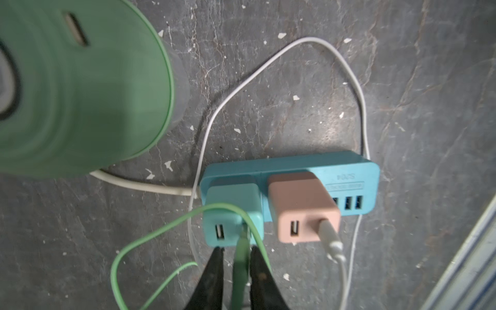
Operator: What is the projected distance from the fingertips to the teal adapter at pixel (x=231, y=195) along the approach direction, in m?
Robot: 0.039 metres
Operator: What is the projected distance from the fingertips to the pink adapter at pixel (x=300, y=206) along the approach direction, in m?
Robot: 0.023 metres
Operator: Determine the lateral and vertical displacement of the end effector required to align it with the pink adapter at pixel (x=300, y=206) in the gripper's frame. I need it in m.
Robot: Right by 0.039 metres, then up by 0.011 metres
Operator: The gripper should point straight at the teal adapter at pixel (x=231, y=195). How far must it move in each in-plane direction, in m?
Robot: Left by 0.006 metres, then up by 0.007 metres
